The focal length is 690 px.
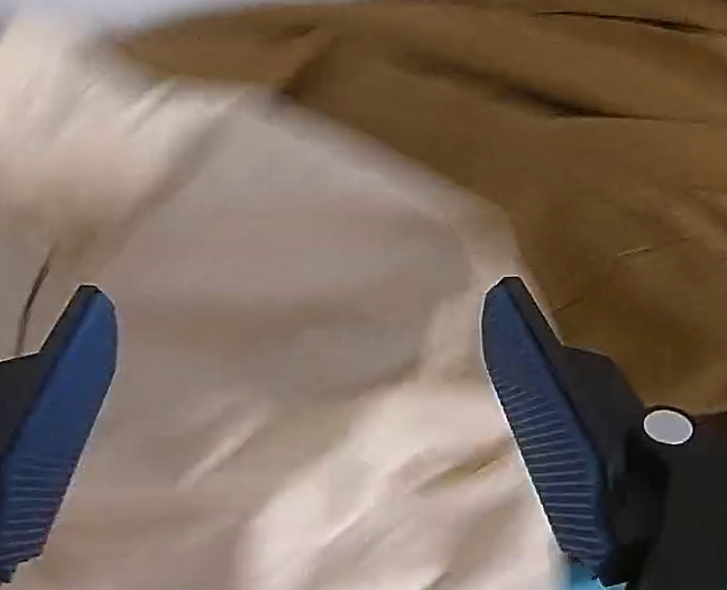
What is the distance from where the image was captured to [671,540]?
0.216 feet

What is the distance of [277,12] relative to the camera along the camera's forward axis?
329 millimetres

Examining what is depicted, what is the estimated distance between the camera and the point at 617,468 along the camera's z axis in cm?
7.9

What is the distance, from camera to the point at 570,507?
8.6cm

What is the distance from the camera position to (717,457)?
3.04 inches

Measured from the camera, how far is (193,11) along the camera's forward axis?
1.130 ft

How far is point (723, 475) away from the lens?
0.07 meters

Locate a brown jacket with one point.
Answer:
[686,159]

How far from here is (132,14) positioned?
35.0 cm
